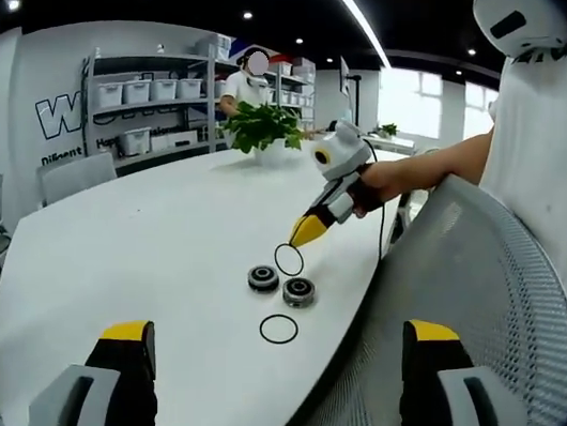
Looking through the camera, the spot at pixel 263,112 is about 92.9 cm away.
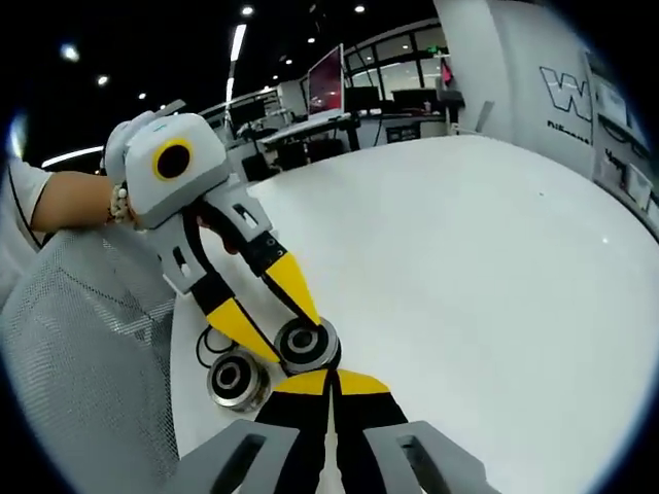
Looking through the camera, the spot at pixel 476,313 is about 13.2 cm away.
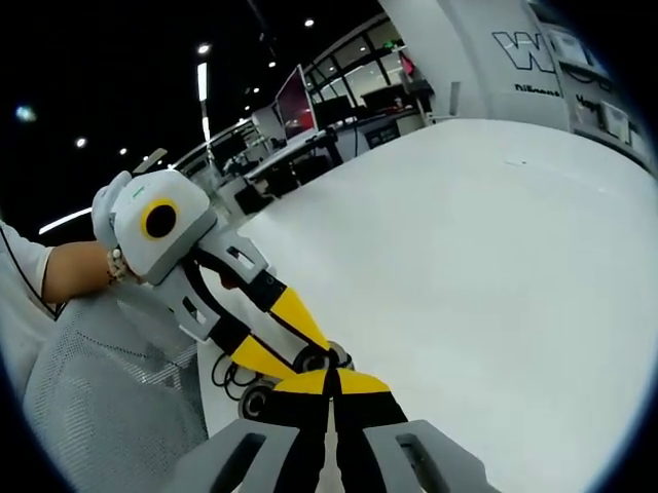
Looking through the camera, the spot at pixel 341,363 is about 12.7 cm away.
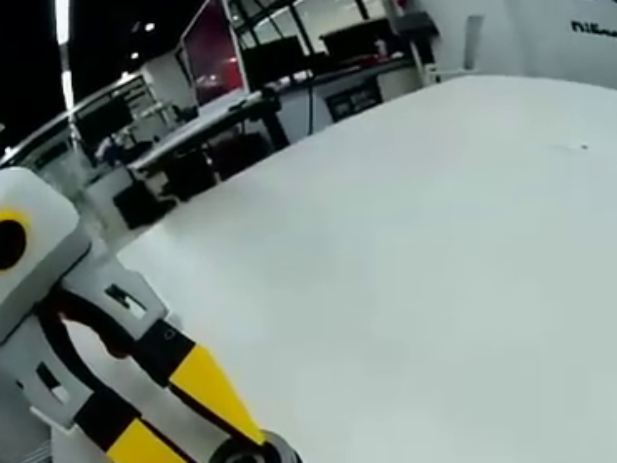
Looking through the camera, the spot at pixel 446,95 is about 66.1 cm away.
